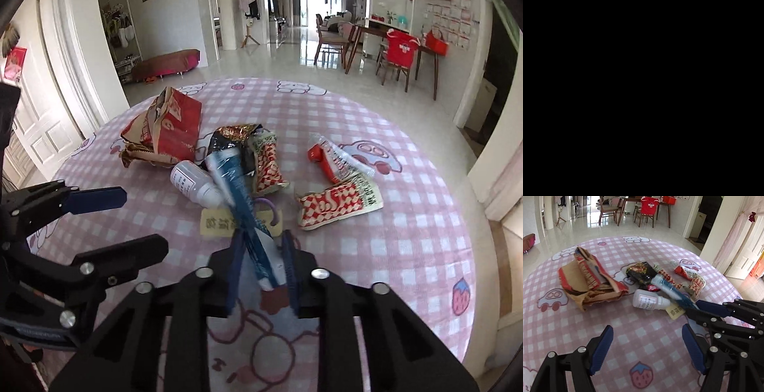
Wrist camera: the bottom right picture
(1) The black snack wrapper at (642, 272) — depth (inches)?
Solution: Looks like 7.3 in.
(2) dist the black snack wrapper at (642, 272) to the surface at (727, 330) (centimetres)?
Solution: It comes to 14.7 cm.
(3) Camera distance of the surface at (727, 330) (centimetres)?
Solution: Roughly 8.9 cm.
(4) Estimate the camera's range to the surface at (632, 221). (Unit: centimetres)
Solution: Approximately 274.8 cm.
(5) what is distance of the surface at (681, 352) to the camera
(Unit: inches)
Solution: Its depth is about 5.0 in.
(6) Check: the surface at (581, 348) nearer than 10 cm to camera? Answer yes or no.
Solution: Yes
